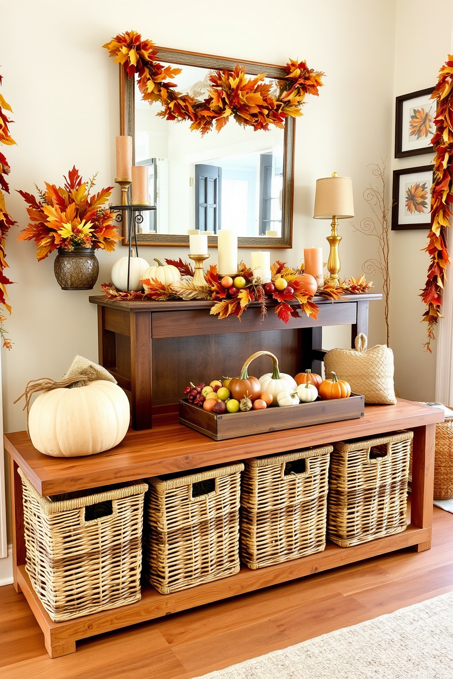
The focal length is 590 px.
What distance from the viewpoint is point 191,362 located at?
2.65 meters

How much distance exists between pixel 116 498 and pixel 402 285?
87.8 inches

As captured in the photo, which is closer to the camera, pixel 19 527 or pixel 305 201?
pixel 19 527

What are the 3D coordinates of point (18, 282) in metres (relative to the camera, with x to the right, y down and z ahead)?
(-0.83, -0.23, 2.34)

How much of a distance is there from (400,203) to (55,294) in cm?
202

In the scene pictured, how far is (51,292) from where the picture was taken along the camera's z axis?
95.0 inches

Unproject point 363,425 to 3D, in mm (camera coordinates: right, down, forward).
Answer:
(532, 337, 2293)

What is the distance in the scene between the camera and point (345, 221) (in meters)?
3.20

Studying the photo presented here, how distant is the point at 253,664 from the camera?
5.83ft

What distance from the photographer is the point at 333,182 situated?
2840 mm

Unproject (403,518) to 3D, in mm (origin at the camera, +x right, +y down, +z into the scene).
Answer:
(759, 767, 2523)

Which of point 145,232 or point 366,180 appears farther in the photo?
point 366,180

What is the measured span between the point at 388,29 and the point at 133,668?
3.29 m

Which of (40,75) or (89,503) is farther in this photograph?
(40,75)

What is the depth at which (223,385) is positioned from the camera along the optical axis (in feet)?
7.57

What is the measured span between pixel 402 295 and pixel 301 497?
5.39 ft

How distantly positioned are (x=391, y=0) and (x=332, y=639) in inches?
125

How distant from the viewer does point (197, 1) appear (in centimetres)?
261

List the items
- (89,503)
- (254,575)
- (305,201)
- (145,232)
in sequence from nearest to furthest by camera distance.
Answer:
(89,503) → (254,575) → (145,232) → (305,201)

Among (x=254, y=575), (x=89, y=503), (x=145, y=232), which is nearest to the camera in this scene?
(x=89, y=503)

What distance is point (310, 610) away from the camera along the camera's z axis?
2078 mm

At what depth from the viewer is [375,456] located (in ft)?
8.57

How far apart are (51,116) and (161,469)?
1.46 metres
